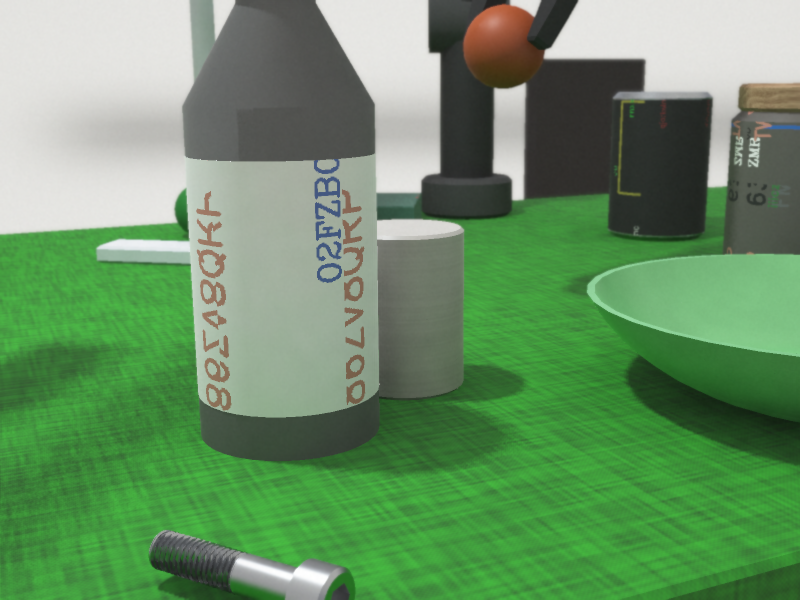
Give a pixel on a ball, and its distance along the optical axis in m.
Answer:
(502,47), 0.484 m

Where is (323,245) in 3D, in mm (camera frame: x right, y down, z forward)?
(-24, -17, 300)

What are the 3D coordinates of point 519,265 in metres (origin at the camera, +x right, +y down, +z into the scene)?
(0.079, -0.023, 0.637)

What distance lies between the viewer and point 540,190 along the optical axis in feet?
8.171

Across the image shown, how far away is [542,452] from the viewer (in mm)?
317

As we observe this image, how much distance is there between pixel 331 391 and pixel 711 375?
0.126m

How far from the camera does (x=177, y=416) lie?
1.163 feet

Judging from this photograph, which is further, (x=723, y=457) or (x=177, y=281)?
(x=177, y=281)

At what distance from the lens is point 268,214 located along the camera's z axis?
294 millimetres

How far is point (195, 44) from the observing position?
61.8 centimetres

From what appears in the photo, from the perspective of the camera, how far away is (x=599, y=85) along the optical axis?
2500mm

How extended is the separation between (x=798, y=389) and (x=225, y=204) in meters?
0.188

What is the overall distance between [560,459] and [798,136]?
0.928ft

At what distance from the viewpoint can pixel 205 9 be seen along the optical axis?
2.012ft

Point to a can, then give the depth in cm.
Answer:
[659,165], 70.9 cm

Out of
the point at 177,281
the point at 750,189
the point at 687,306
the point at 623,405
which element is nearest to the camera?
the point at 623,405

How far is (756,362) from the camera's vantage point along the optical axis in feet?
0.984

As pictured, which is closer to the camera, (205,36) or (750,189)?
(750,189)
